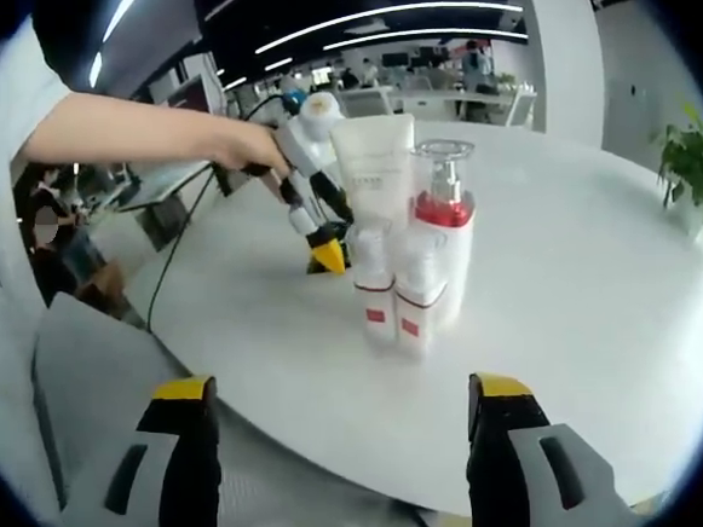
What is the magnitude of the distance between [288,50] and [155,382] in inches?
208.80

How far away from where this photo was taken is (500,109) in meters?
2.539

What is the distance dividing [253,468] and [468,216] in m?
0.261

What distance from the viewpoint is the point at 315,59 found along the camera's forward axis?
367.8 cm

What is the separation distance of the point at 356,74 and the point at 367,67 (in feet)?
0.833

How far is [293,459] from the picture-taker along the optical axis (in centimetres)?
16.2

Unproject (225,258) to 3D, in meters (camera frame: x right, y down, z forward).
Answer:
(-0.218, -0.010, 0.410)

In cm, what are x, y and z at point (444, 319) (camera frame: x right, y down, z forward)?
(8.9, 5.3, 23.1)

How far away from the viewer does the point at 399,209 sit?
0.178 metres

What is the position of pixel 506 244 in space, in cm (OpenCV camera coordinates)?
(21.2, -2.6, 30.6)

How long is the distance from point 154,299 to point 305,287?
0.303 metres

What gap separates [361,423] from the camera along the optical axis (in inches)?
7.06

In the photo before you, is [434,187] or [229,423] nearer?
[434,187]

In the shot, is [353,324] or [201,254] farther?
[201,254]

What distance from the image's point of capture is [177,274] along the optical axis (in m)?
0.406

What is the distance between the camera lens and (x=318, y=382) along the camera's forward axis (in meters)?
0.215

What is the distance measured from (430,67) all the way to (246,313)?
4.854 metres

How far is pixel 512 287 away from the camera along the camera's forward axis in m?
0.252

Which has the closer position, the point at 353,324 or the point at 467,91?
the point at 353,324

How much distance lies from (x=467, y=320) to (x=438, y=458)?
0.448 feet

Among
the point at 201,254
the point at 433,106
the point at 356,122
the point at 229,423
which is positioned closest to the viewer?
the point at 356,122

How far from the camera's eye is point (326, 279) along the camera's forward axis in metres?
0.320

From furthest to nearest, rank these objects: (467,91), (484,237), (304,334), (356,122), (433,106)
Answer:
(467,91)
(433,106)
(484,237)
(304,334)
(356,122)
